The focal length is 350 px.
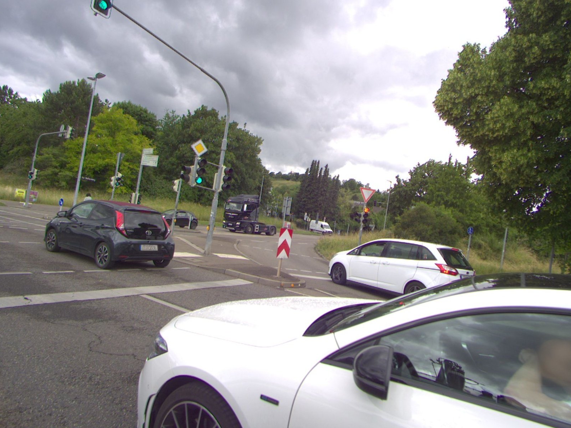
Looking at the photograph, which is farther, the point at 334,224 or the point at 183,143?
the point at 334,224

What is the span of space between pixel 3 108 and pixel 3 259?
190ft

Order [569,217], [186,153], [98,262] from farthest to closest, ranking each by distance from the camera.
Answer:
[186,153]
[569,217]
[98,262]

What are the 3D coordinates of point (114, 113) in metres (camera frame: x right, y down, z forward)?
(-23.34, -13.20, 50.28)

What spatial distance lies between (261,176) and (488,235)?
166ft

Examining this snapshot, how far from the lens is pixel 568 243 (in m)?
11.3

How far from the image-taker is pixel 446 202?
109 feet

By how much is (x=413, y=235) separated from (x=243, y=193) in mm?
41212

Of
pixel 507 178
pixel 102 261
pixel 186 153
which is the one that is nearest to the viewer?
pixel 102 261

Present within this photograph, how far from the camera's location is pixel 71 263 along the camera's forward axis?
8051mm

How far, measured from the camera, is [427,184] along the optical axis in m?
42.1

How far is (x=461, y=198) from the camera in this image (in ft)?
109

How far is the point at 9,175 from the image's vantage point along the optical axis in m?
54.9

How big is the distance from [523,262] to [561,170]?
21015 millimetres

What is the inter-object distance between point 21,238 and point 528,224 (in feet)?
52.8

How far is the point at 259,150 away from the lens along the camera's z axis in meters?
61.8

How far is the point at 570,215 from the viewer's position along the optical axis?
33.0 ft

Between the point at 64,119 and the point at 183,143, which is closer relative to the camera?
the point at 64,119

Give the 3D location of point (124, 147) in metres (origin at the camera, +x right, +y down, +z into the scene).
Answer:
(-21.37, -8.58, 48.67)

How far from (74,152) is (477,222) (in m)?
49.1

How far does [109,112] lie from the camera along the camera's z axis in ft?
162

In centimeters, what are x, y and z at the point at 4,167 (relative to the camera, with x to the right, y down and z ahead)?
(-4341, -685, 5751)

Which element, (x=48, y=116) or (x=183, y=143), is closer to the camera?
(x=48, y=116)
